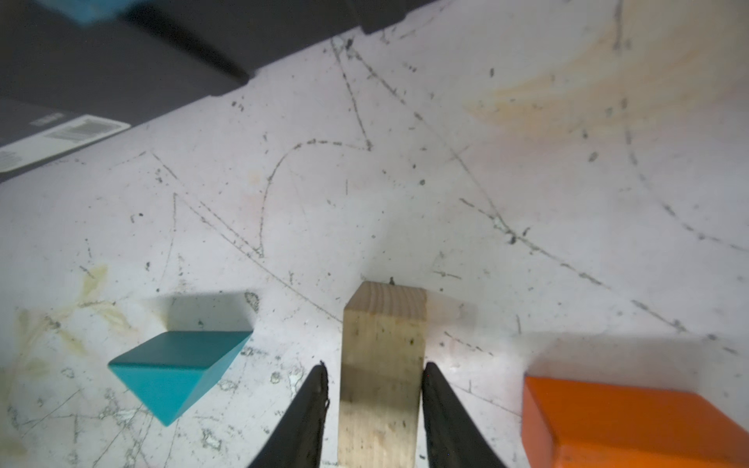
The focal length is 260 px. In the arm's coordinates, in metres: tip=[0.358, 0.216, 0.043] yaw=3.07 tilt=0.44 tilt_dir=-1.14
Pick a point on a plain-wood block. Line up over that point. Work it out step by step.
Plain-wood block: pixel (383, 364)
Where the gripper would land: (372, 380)
Offset right in the image ≈ 0.004 m
Offset up in the image ≈ 0.007 m
Image right, in the arm's axes = (cos(yaw), sin(yaw)) = (cos(3.07), sin(3.07)) = (-0.997, 0.072)
Image up, in the arm's axes = (-sin(yaw), cos(yaw)) = (-0.072, -0.997)
Move = offset right * image right + offset up * image up = 0.004 * (-0.997, 0.072) + 0.007 * (-0.072, -0.997) = (-0.004, -0.007) m
Target = tip + move = (0.358, 0.216) + (-0.004, -0.007) = (0.354, 0.209) m
Distance to move = sqrt((-0.004)^2 + (-0.007)^2) = 0.008 m
Lined up to begin with (within 0.02 m)? 0.008 < 0.02, so yes
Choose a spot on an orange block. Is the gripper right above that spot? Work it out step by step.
Orange block: pixel (632, 421)
Where the gripper would land: (372, 380)
Offset right in the image ≈ 0.087 m
Offset up in the image ≈ -0.010 m
Image right, in the arm's axes = (cos(yaw), sin(yaw)) = (cos(3.07), sin(3.07)) = (-0.997, 0.072)
Image up, in the arm's axes = (-sin(yaw), cos(yaw)) = (-0.072, -0.997)
Move = offset right * image right + offset up * image up = 0.087 * (-0.997, 0.072) + (-0.010) * (-0.072, -0.997) = (-0.086, 0.016) m
Target = tip + move = (0.358, 0.216) + (-0.086, 0.016) = (0.272, 0.232) m
Distance to move = sqrt((-0.086)^2 + 0.016^2) = 0.087 m
Lined up (within 0.02 m)? 0.087 >= 0.02, so no
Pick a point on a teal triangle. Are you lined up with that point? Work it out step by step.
Teal triangle: pixel (178, 368)
Where the gripper would land: (372, 380)
Offset right in the image ≈ -0.084 m
Offset up in the image ≈ -0.006 m, after correcting for the viewing angle (in raw pixels, the point is above the landing spot)
Image right, in the arm's axes = (cos(yaw), sin(yaw)) = (cos(3.07), sin(3.07)) = (-0.997, 0.072)
Image up, in the arm's axes = (-sin(yaw), cos(yaw)) = (-0.072, -0.997)
Move = offset right * image right + offset up * image up = -0.084 * (-0.997, 0.072) + (-0.006) * (-0.072, -0.997) = (0.084, 0.000) m
Target = tip + move = (0.358, 0.216) + (0.084, 0.000) = (0.442, 0.216) m
Distance to move = sqrt(0.084^2 + 0.000^2) = 0.084 m
Lined up (within 0.02 m)? 0.084 >= 0.02, so no
